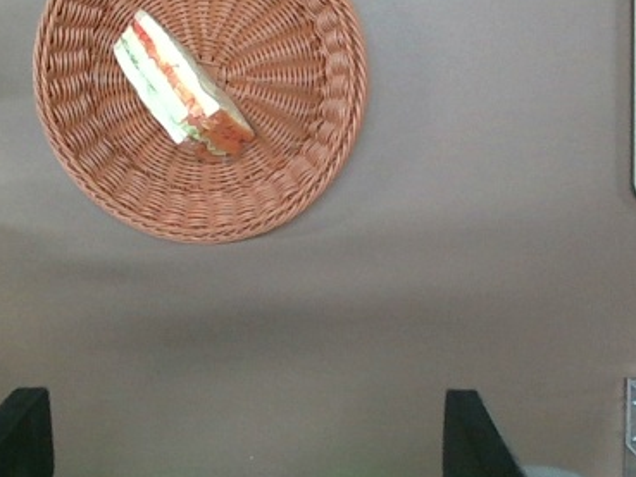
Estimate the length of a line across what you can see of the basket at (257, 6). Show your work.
True span ≈ 28.7 cm
Edges: (35, 73), (364, 73)
Apparent span = 364 − 35 = 329 px
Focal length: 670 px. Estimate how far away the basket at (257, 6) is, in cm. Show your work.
Distance from the camera = focal length × true span / apparent span = 670 × 28.7 / 329 = 58.4 cm
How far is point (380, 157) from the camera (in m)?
0.651
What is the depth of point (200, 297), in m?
0.678
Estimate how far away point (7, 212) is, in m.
0.661
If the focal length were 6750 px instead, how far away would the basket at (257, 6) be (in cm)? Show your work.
Distance from the camera = focal length × true span / apparent span = 6750 × 28.7 / 329 = 588.8 cm
